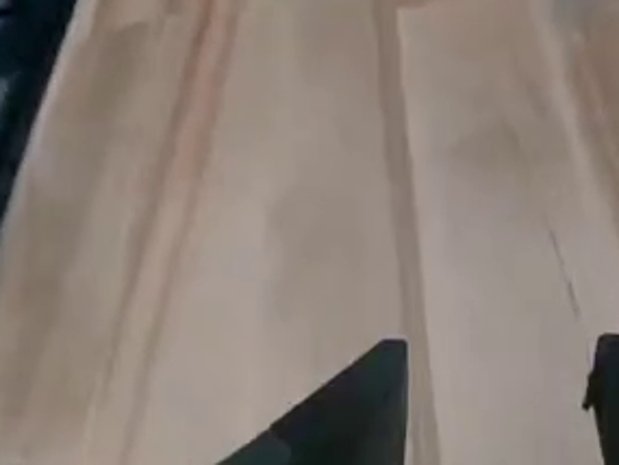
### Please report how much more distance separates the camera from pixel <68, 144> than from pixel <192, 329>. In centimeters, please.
7.0cm

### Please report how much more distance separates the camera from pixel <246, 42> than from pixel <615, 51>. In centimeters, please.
6.8cm

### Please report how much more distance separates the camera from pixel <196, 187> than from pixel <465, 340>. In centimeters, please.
6.6cm

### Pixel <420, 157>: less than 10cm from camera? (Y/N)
N

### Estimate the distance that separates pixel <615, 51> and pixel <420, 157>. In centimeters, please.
6.5cm

